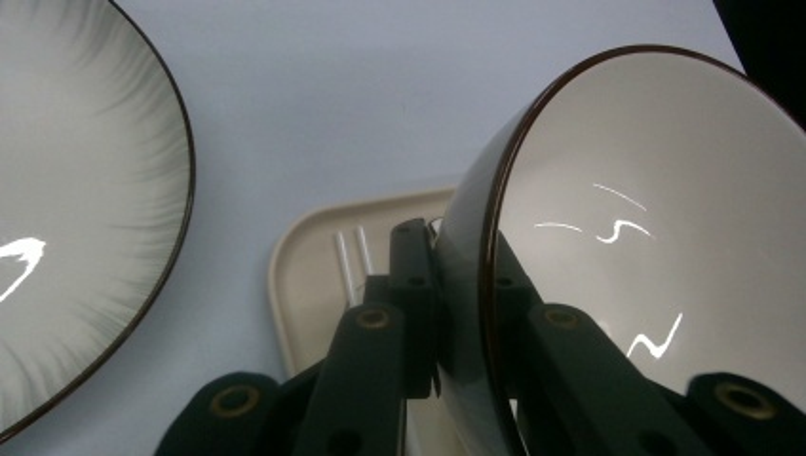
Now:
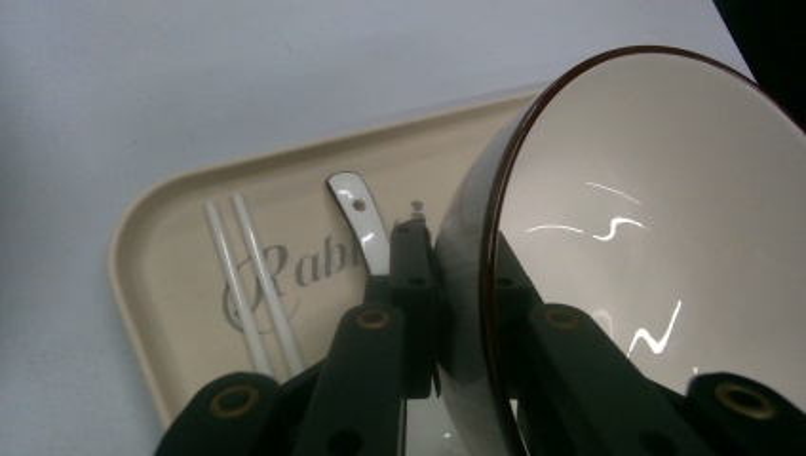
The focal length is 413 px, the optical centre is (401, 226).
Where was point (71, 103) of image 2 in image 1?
[240, 140]
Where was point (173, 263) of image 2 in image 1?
[308, 280]
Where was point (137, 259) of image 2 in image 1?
[283, 274]
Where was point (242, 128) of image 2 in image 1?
[363, 171]
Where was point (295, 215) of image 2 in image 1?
hidden
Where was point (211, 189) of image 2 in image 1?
[341, 221]
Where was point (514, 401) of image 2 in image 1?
on the gripper
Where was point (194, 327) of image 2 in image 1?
[320, 337]
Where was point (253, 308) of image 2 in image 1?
hidden
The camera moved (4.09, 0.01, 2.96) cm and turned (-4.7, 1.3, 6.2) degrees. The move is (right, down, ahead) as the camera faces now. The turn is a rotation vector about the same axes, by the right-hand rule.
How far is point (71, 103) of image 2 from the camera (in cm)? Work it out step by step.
Match in image 1: (240, 140)
Lens distortion: small
Corrected for the turn = (240, 140) rotated by (4.7, -1.3, -6.2) degrees = (215, 122)
Parallax in x = 215 − 71 = 144 px
Pixels from centre = 215 − 401 = -186 px
Depth = (focal length × move right − pixels from centre × move ahead) ÷ parallax = (413 × 4.09 − (-186) × 2.96) ÷ 144 = (1689.17 − (-550.56)) ÷ 144 = 2239.73 ÷ 144 = 15.6 cm
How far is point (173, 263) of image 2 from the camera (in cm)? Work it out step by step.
Match in image 1: (308, 280)
Lens distortion: small
Corrected for the turn = (308, 280) rotated by (4.7, -1.3, -6.2) degrees = (303, 256)
Parallax in x = 303 − 173 = 130 px
Pixels from centre = 303 − 401 = -98 px
Depth = (focal length × move right − pixels from centre × move ahead) ÷ parallax = (413 × 4.09 − (-98) × 2.96) ÷ 130 = (1689.17 − (-290.08)) ÷ 130 = 1979.25 ÷ 130 = 15.2 cm
